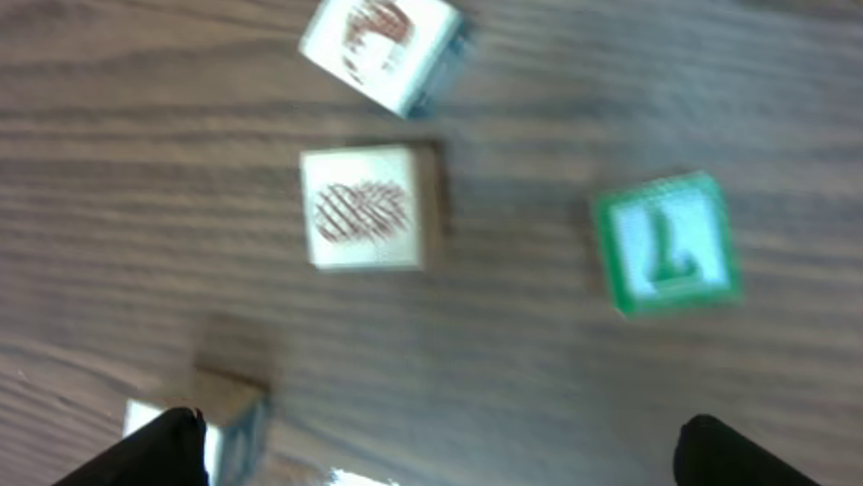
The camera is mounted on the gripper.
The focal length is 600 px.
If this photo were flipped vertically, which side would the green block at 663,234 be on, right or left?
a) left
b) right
b
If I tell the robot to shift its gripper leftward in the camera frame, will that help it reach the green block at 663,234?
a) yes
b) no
b
